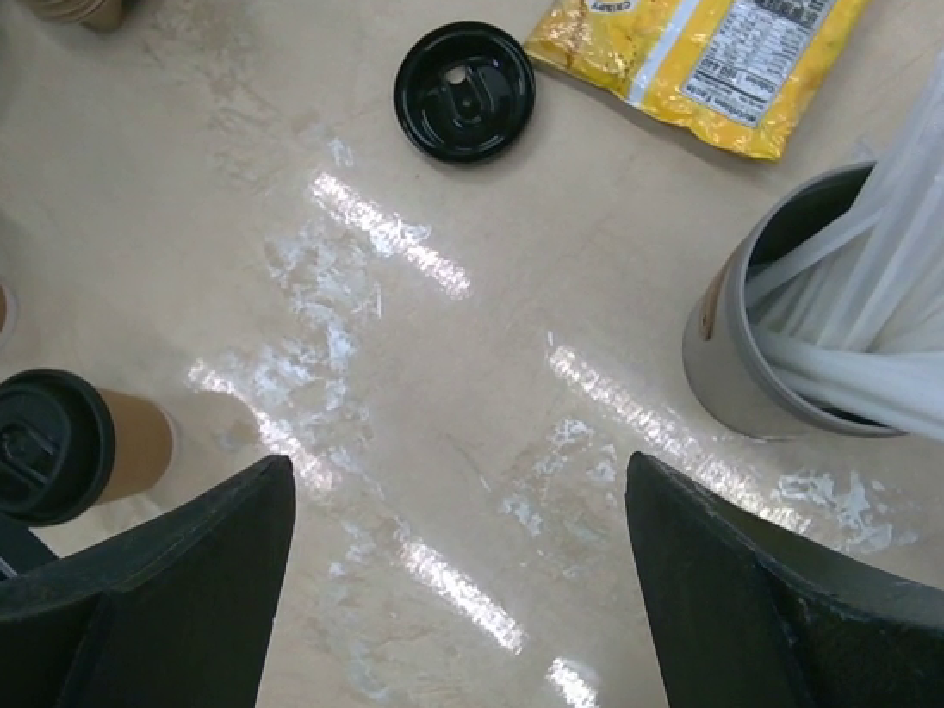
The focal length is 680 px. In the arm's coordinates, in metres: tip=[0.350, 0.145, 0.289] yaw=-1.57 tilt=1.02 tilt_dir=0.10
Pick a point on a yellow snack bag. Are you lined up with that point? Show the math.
Yellow snack bag: pixel (720, 50)
Spot straight below the gripper: (537, 474)
Error right in the image ≈ 0.114 m
Error up in the image ≈ 0.246 m
Image right, in the arm's axes = (cos(yaw), sin(yaw)) = (cos(-1.57), sin(-1.57)) = (0.001, -1.000)
Image up, in the arm's axes = (-sin(yaw), cos(yaw)) = (1.000, 0.001)
Move = error right * image right + error up * image up = 0.114 * (0.001, -1.000) + 0.246 * (1.000, 0.001) = (0.246, -0.114) m
Target = tip + move = (0.350, 0.145) + (0.246, -0.114) = (0.596, 0.031) m
Length of the move = sqrt(0.246^2 + (-0.114)^2) = 0.271 m
Lined up (within 0.02 m)? 0.271 >= 0.02, so no
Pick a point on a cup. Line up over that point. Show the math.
Cup: pixel (59, 445)
Spot straight below the gripper: (537, 474)
Error right in the image ≈ -0.248 m
Error up in the image ≈ 0.015 m
Image right, in the arm's axes = (cos(yaw), sin(yaw)) = (cos(-1.57), sin(-1.57)) = (0.001, -1.000)
Image up, in the arm's axes = (-sin(yaw), cos(yaw)) = (1.000, 0.001)
Move = error right * image right + error up * image up = -0.248 * (0.001, -1.000) + 0.015 * (1.000, 0.001) = (0.015, 0.248) m
Target = tip + move = (0.350, 0.145) + (0.015, 0.248) = (0.365, 0.393) m
Length of the move = sqrt(0.015^2 + 0.248^2) = 0.248 m
Lined up before moving (within 0.02 m)? 0.248 >= 0.02, so no
